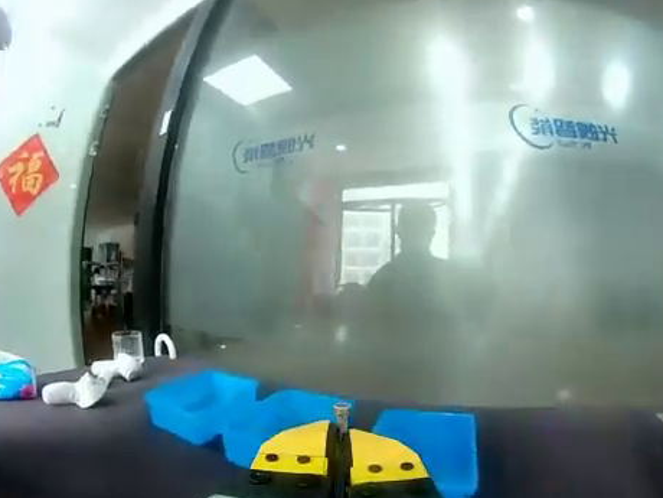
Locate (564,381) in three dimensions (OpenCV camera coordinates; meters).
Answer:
(0.423, 0.230, 0.395)

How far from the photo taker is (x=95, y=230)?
4.320 ft

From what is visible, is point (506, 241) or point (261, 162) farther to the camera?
point (261, 162)

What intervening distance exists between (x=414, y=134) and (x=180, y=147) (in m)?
0.716

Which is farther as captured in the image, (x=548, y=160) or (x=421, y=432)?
(x=548, y=160)

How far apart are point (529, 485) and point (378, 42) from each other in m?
0.864

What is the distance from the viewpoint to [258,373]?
66.1 cm

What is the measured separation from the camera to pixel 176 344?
79.2cm

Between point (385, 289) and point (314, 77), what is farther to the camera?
point (314, 77)

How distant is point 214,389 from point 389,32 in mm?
863

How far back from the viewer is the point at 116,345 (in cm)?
56.7

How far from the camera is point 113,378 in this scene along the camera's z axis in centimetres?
49.3

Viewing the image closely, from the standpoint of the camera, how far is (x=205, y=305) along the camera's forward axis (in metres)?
0.747

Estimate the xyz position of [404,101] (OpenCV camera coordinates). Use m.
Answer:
(0.146, -0.311, 0.573)

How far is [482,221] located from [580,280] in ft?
0.710

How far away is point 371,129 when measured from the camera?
1.958 ft

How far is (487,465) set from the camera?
0.265 m
